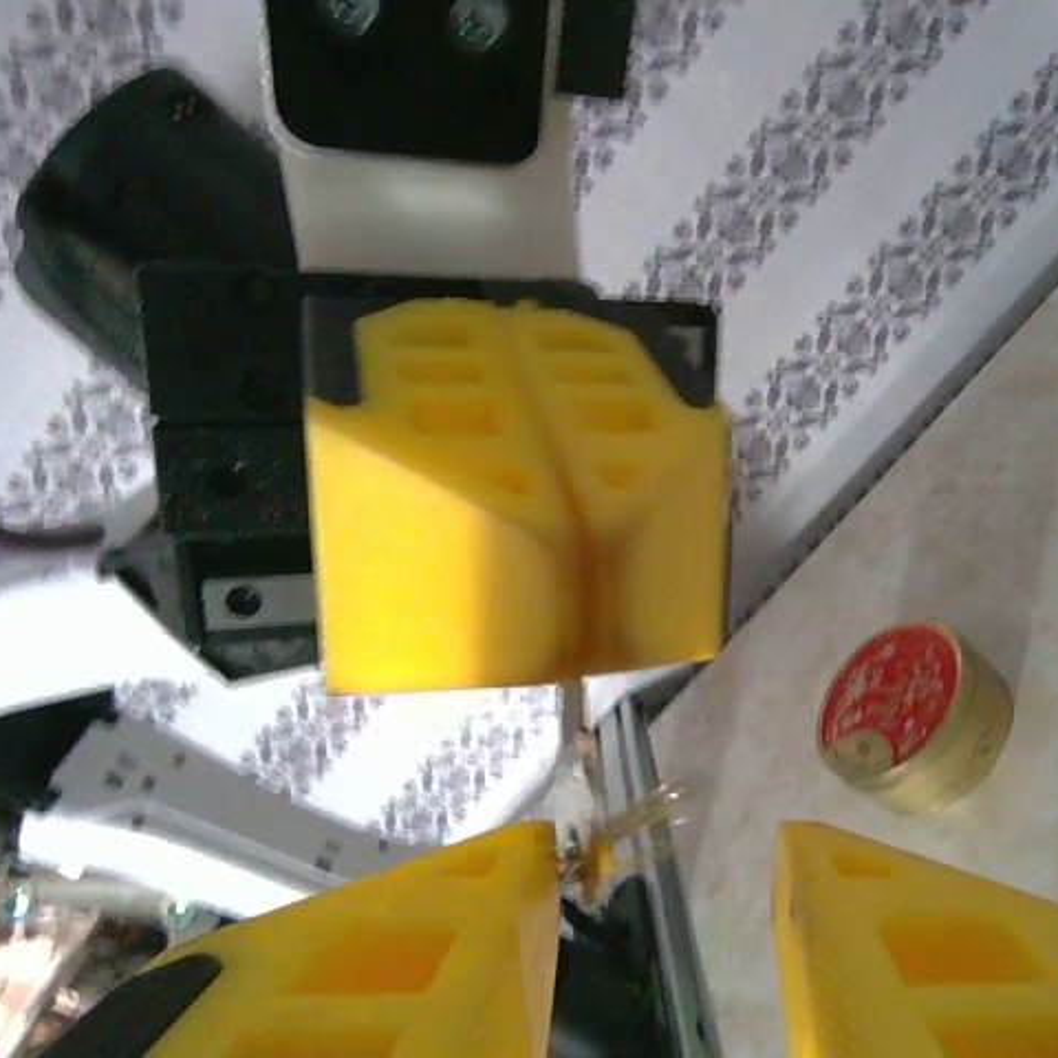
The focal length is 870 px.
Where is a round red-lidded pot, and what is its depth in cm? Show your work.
Pixel: (918, 710)
Endpoints: (851, 784), (980, 654)
Apparent size = sqrt((980 - 851)^2 + (784 - 654)^2) = 183 px
Real size: about 9.2 cm
Depth = focal length * real size / apparent size = 870 * 9.2 / 183 = 43.7 cm
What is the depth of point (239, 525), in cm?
14.6
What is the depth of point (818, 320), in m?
0.70
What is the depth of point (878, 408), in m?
0.73
